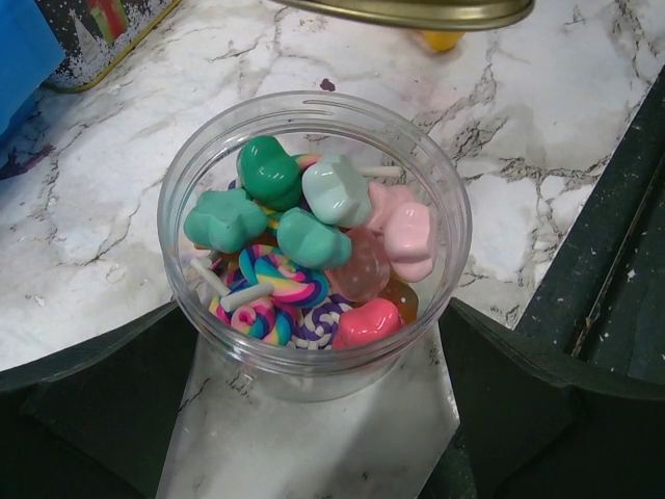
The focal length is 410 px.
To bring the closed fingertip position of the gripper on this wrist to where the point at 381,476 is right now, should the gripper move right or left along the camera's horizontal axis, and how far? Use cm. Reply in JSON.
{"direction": "right", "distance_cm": 2.2}

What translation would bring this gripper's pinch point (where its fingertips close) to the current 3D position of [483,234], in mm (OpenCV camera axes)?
(72, -28, 32)

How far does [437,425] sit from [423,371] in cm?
1.9

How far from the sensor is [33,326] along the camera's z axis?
14.6cm

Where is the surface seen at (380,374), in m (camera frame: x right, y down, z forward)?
(0.016, 0.044, 0.149)

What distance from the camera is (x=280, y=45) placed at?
22.5cm

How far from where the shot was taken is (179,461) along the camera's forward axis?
13.1cm

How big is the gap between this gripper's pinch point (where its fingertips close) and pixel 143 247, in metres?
0.075

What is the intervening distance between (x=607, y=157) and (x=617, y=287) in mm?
73

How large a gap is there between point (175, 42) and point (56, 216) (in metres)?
0.116

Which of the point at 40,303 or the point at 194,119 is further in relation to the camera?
the point at 194,119

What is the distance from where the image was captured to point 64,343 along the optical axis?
0.144m

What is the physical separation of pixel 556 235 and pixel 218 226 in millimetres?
150

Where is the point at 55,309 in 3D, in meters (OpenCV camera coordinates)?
(-0.104, 0.020, 0.150)

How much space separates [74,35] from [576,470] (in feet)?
0.767

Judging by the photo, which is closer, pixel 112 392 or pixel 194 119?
pixel 112 392

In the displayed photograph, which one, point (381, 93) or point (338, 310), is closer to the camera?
point (338, 310)

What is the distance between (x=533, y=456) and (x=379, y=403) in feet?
0.232

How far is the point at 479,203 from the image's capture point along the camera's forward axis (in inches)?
7.41

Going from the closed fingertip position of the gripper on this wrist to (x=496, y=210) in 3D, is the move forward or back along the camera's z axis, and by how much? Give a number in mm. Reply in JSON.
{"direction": "forward", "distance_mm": 38}

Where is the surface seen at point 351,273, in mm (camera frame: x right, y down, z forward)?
(5, 6, 122)

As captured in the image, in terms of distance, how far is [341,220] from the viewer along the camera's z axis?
0.378 feet

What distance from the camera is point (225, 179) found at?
17.7 cm

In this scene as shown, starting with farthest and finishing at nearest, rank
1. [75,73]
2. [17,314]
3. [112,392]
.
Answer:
[75,73] > [17,314] > [112,392]

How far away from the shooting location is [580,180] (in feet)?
0.656

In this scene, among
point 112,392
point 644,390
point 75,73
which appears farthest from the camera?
point 75,73

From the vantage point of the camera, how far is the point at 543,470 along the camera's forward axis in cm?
7.6
